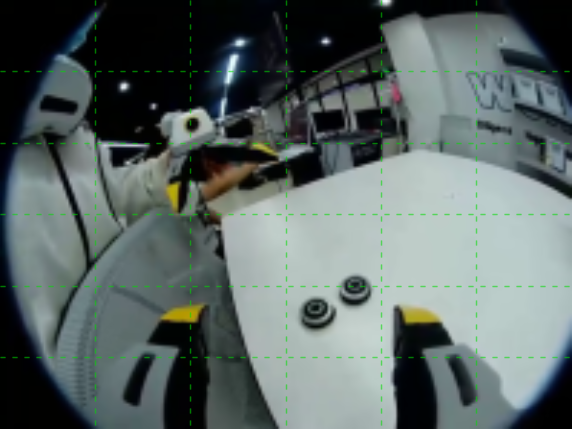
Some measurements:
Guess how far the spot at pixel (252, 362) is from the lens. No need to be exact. 18 centimeters
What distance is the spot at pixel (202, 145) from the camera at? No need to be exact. 26 centimeters
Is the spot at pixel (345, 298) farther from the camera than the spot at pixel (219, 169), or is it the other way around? the spot at pixel (219, 169)
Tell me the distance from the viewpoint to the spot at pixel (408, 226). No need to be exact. 34 centimeters
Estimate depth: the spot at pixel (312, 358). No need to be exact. 17 centimeters
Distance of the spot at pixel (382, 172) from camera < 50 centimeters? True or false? false
